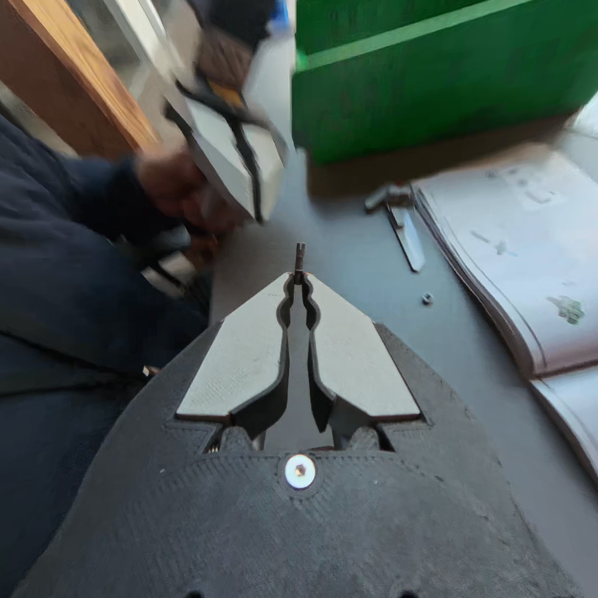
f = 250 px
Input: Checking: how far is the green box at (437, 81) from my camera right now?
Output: Approx. 21.9 centimeters
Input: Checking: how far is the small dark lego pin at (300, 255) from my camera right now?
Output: Approx. 15.7 centimeters
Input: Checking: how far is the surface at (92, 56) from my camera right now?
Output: Approx. 62.6 centimeters
